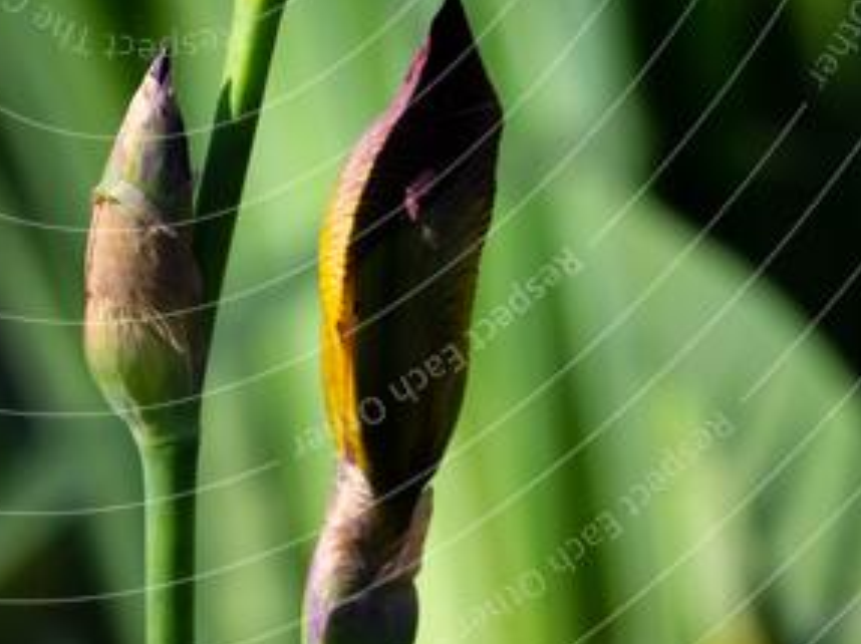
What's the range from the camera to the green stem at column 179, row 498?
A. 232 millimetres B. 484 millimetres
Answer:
B
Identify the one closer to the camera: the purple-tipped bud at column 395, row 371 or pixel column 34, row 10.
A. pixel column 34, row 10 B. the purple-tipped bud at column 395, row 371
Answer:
B
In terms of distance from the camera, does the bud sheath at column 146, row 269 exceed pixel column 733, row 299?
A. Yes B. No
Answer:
B
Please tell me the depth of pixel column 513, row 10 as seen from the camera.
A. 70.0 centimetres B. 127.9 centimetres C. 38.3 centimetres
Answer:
A
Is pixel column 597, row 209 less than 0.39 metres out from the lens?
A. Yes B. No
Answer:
B
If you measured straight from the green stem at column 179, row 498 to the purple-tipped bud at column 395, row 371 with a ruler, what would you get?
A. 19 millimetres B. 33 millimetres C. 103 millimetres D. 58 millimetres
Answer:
B
